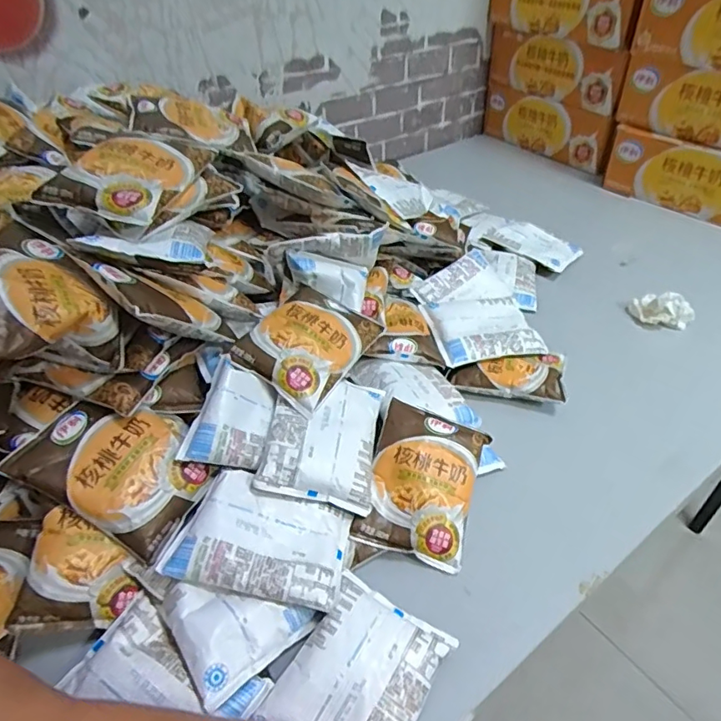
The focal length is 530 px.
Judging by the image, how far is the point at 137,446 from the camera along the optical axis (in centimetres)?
41.8

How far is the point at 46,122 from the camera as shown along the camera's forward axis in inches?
24.27

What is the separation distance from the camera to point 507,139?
3.781 ft

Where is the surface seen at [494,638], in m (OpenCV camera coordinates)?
(0.101, 0.208, 0.390)

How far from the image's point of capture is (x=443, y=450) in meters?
0.458

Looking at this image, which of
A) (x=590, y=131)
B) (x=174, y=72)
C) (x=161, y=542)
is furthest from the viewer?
(x=590, y=131)

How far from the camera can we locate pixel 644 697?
3.330 ft

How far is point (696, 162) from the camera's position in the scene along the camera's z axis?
828 mm

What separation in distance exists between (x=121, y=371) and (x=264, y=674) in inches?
9.64

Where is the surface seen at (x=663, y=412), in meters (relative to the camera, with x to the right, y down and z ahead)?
(0.322, 0.056, 0.549)

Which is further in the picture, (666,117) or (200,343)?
(666,117)

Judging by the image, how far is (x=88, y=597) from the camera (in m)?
0.381

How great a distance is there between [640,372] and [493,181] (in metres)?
0.529

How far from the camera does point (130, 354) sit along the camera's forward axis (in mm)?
421

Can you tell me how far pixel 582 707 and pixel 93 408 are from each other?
111.6 centimetres

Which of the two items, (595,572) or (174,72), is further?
(174,72)

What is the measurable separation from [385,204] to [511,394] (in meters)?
0.247

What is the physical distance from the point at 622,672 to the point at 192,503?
41.33 inches

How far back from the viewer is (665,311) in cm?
64.2

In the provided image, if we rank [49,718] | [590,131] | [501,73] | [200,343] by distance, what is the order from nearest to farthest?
[49,718]
[200,343]
[590,131]
[501,73]

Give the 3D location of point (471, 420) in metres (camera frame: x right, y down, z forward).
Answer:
(0.109, 0.058, 0.511)

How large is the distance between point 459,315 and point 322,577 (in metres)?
0.330

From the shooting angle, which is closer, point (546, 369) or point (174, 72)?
point (546, 369)
